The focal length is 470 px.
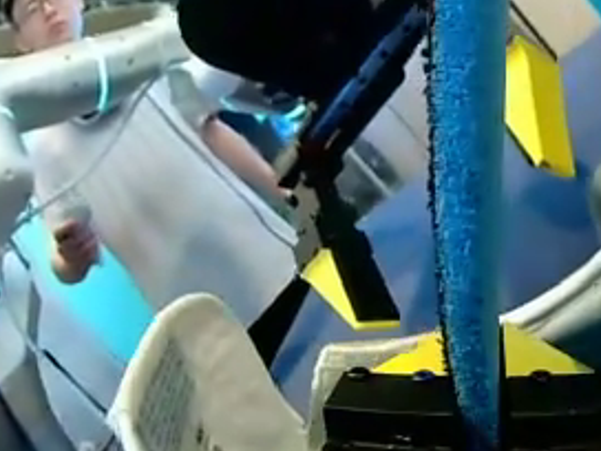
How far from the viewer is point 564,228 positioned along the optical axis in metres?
0.30

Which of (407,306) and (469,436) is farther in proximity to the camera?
(407,306)

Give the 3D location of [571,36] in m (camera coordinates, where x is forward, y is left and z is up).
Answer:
(1.532, -1.060, 0.769)

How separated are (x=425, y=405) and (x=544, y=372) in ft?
0.08

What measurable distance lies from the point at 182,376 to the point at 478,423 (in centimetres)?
8.2

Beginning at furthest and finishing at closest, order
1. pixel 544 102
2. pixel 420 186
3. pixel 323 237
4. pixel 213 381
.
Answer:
pixel 420 186 > pixel 323 237 > pixel 213 381 > pixel 544 102

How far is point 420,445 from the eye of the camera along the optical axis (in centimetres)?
7.7

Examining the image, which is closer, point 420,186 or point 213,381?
point 213,381

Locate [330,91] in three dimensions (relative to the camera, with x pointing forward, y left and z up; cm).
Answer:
(20.8, -1.2, 6.0)

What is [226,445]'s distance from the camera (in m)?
0.13

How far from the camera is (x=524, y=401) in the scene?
2.82 inches

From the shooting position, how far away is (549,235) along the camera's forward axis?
31.0cm

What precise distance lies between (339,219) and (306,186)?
0.02 meters

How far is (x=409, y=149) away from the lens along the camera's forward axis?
2157mm

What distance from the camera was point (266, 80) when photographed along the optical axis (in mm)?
207

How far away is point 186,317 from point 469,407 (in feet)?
0.28

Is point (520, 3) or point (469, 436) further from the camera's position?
point (520, 3)

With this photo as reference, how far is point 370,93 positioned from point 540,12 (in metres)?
1.80

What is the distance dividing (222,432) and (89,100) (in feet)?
1.90

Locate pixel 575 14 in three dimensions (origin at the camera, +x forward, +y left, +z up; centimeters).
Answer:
(150.5, -107.6, 86.6)

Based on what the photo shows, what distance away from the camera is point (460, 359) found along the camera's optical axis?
0.238ft

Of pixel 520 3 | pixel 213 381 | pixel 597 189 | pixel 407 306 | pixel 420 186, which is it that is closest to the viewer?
pixel 597 189

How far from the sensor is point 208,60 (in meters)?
0.19
